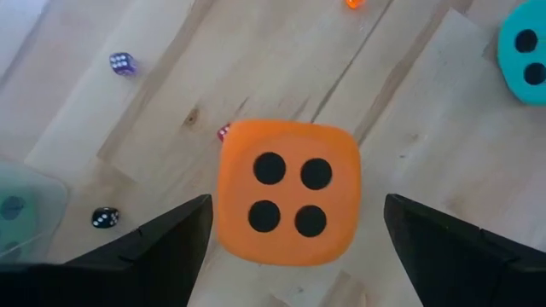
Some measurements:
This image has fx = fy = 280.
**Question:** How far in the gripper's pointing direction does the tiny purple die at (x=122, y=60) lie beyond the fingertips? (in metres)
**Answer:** 0.121 m

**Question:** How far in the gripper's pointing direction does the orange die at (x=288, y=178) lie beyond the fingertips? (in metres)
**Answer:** 0.037 m

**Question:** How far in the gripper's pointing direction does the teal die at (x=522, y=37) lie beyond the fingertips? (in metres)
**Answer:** 0.128 m

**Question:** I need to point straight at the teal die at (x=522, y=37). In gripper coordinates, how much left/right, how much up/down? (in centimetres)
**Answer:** right: 17.5 cm, then up: 6.9 cm

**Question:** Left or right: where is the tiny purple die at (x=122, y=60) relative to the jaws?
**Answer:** left

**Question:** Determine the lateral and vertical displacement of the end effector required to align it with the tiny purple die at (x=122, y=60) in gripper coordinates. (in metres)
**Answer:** left: 0.126 m, then up: 0.052 m

